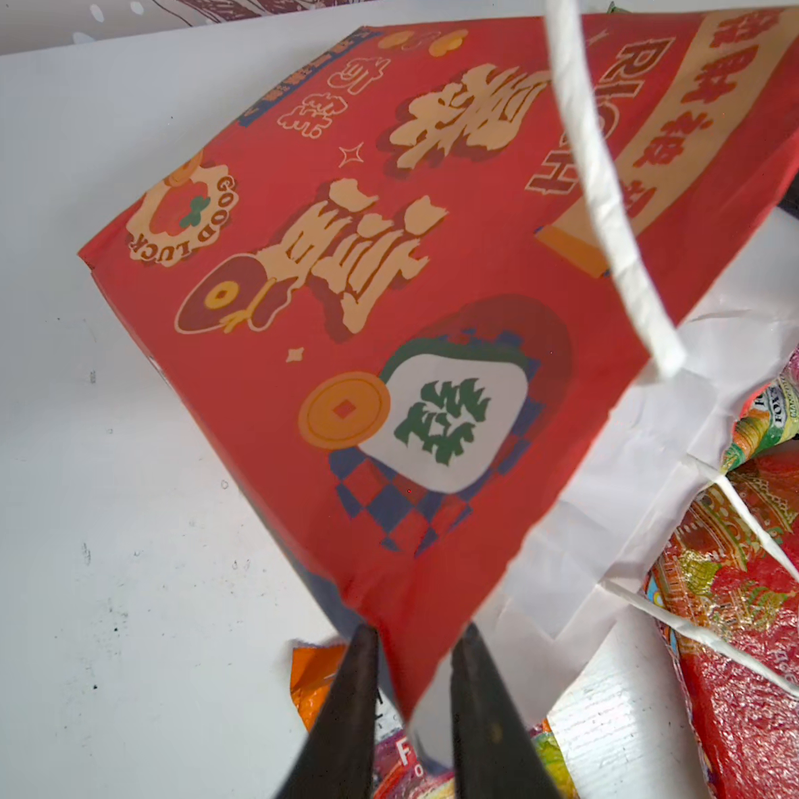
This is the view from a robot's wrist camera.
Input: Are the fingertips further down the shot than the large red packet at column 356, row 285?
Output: Yes.
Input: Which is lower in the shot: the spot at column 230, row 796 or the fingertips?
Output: In the shot, the spot at column 230, row 796 appears lower than the fingertips.
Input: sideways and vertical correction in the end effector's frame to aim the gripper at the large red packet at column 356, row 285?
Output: The gripper should go 0.018 metres to the left and 0.046 metres up.
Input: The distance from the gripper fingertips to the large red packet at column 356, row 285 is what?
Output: About 0.105 metres straight-line.
